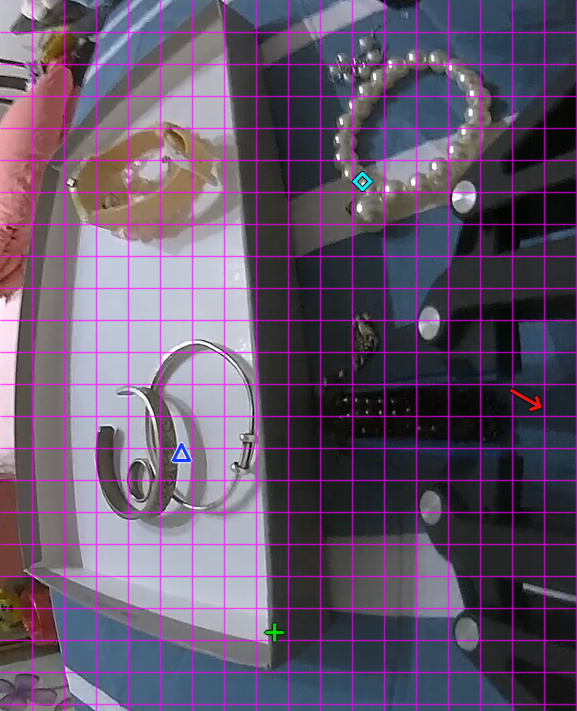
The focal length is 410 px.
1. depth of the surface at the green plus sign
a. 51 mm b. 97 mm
b
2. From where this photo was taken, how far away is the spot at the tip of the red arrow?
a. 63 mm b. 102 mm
b
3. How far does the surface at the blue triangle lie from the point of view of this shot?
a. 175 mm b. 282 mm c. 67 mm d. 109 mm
a
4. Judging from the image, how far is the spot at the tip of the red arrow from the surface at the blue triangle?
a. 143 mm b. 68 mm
a
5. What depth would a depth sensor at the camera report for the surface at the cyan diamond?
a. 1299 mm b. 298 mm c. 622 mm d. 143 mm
d
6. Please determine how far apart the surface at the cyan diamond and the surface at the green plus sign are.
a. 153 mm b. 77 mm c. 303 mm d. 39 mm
a
